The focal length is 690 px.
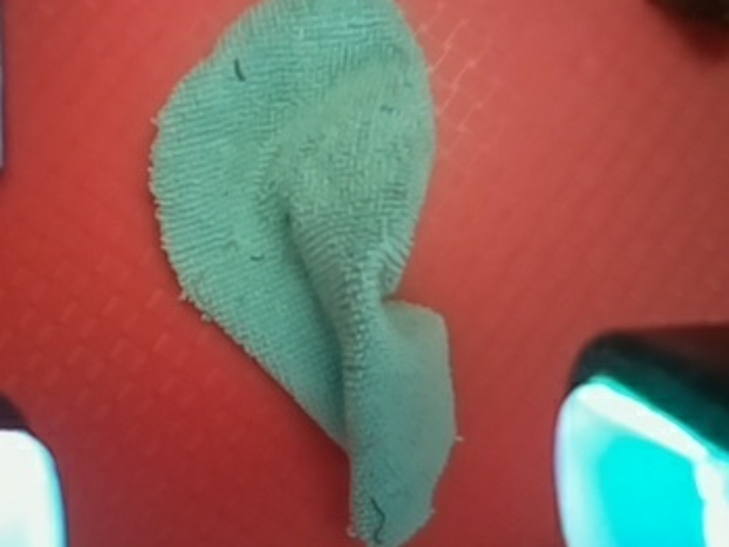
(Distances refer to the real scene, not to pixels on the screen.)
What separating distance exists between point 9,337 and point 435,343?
11.2 centimetres

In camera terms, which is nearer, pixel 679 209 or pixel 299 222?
pixel 299 222

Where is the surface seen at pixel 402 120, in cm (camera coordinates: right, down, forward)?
(0.9, -3.7, 16.6)

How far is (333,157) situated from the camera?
0.17 meters

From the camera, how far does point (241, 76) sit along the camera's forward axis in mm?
166

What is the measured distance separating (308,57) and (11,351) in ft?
0.36

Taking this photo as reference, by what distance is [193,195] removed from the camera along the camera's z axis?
17.1cm

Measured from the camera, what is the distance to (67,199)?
0.584 feet

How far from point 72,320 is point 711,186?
183 millimetres

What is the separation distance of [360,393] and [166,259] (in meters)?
0.06

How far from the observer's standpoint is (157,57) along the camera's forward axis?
0.18m

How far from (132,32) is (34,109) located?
0.110ft

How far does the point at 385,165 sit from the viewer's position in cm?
16.4

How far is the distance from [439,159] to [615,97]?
0.178ft

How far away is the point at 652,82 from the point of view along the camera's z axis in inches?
7.72

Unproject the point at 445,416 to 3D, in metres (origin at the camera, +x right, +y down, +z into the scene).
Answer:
(0.021, 0.037, 0.183)

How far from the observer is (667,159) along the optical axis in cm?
19.9

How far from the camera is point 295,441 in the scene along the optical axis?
0.19m

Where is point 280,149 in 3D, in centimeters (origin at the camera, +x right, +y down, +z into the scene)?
(-2.1, -3.1, 17.2)
